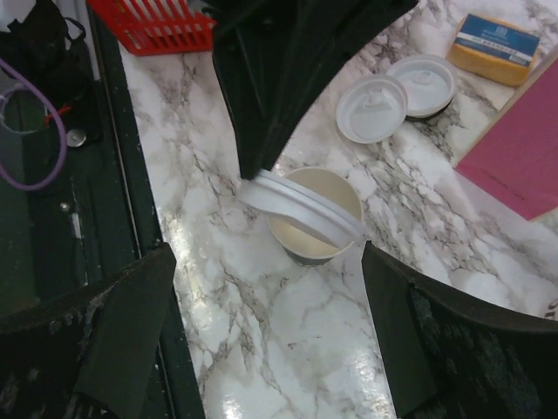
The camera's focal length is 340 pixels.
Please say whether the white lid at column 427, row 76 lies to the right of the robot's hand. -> yep
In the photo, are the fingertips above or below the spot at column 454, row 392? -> above
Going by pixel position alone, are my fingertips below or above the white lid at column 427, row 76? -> below
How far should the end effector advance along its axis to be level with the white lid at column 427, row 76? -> 35.0 cm
